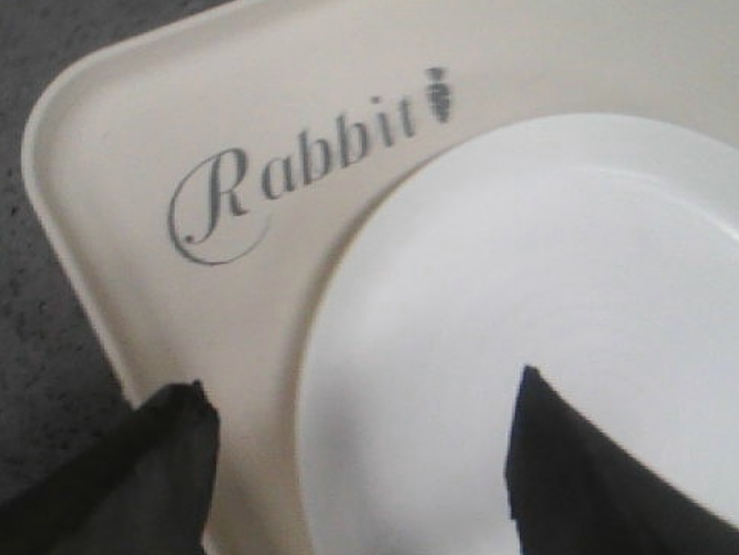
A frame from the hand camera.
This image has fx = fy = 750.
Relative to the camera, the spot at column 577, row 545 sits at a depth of 9.6 cm.
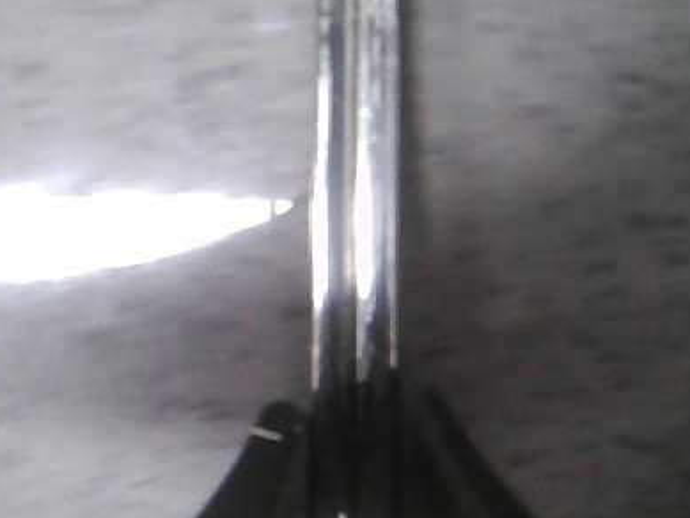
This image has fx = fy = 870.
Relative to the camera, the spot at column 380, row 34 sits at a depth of 11.6 cm.
